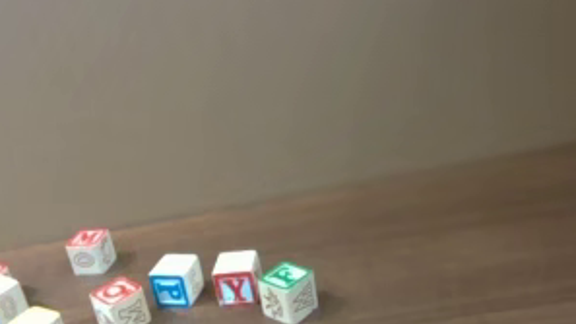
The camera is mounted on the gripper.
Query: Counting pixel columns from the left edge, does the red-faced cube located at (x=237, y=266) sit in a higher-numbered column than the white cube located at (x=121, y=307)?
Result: Yes.
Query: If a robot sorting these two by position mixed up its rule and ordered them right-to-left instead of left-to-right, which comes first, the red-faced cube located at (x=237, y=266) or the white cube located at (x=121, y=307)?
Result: The red-faced cube.
